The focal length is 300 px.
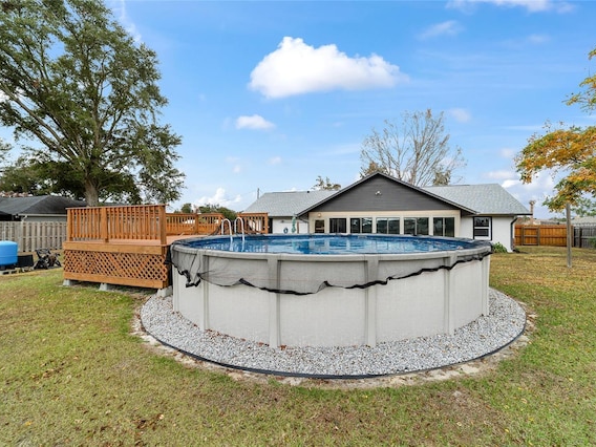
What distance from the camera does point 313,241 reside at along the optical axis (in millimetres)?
11947

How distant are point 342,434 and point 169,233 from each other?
9471mm

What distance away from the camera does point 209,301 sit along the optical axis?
457 cm

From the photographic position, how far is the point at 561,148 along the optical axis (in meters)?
12.6

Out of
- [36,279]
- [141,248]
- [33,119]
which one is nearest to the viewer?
[141,248]

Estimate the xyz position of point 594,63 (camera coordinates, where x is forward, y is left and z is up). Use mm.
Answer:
(12417, -12501, 6741)

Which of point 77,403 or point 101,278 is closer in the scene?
point 77,403

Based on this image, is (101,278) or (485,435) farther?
(101,278)

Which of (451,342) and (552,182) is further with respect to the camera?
(552,182)

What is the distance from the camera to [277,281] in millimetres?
3842

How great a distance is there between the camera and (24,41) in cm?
1693

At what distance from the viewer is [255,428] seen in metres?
2.52

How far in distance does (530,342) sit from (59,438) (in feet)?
17.7

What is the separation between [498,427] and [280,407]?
184 cm

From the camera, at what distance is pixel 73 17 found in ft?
61.1

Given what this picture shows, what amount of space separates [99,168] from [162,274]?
16294mm

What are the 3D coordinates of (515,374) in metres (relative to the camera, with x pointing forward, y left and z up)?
(3.29, -2.41, -1.66)

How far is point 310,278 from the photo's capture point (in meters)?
3.80

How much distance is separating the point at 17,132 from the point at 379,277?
24629 mm

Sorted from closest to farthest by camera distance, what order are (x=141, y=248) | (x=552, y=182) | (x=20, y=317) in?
(x=20, y=317)
(x=141, y=248)
(x=552, y=182)

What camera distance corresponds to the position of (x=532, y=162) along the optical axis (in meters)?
13.4

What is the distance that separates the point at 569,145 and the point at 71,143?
85.6 feet

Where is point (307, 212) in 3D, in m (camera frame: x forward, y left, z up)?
(17.44, -0.60, 0.63)
